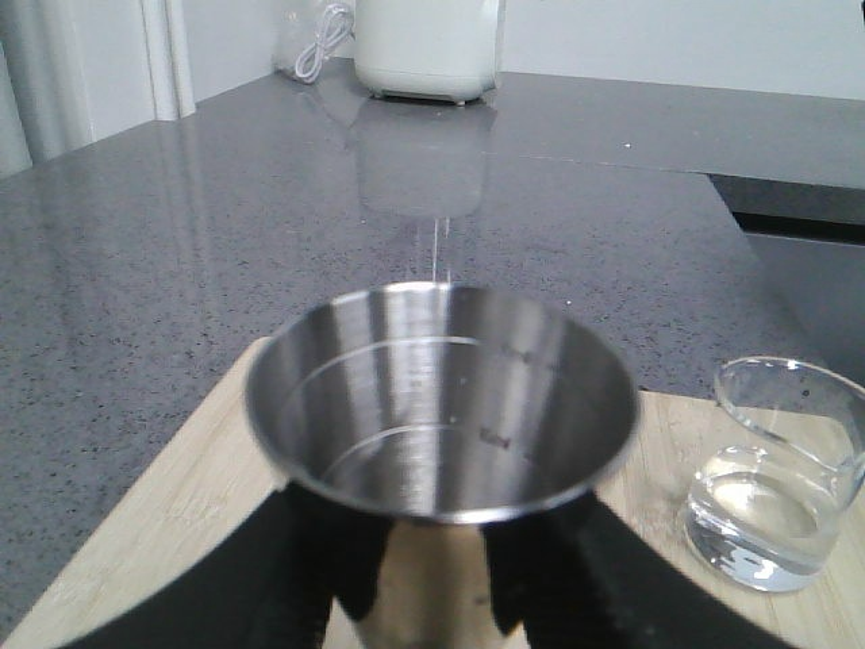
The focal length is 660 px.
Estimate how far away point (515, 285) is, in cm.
44.5
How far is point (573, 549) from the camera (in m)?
0.081
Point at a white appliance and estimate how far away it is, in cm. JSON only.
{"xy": [419, 47], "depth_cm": 90.1}
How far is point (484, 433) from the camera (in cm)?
11.9
